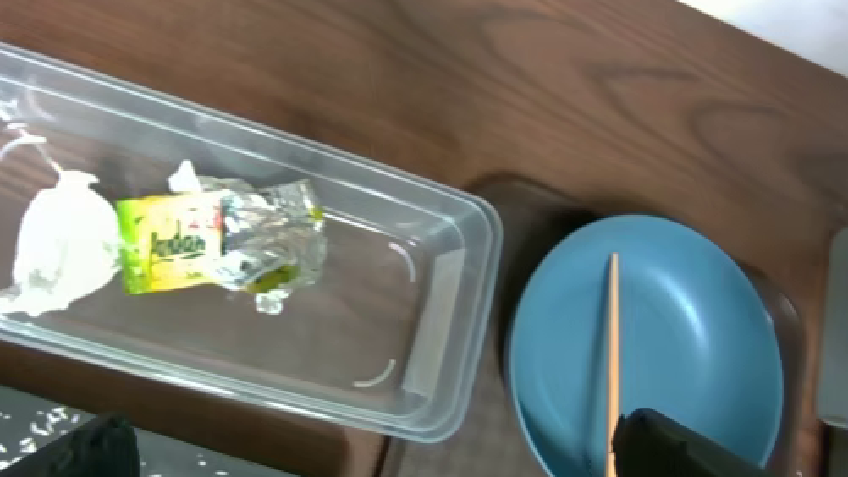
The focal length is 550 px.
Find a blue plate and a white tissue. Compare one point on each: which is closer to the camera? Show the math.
Blue plate: at (701, 366), depth ≈ 41.0 cm
White tissue: at (66, 264), depth ≈ 30.6 cm
Compare the depths: 30.6 < 41.0
Closer to the camera: white tissue
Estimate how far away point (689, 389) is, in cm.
40.8
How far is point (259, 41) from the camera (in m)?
0.40
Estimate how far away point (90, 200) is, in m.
0.32
